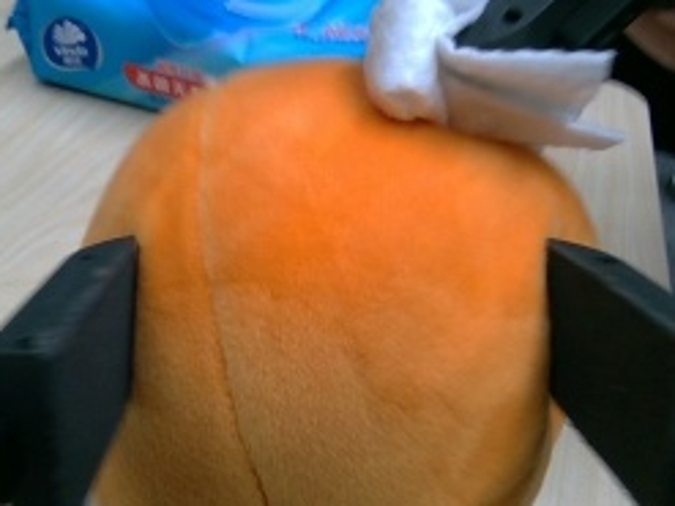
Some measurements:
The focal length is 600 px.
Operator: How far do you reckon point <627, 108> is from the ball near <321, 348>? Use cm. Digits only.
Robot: 38.9
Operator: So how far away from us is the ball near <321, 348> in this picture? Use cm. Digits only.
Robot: 7.9
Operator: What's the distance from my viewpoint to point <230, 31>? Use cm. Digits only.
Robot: 27.7
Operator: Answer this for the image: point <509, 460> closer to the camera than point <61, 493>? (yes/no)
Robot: No.
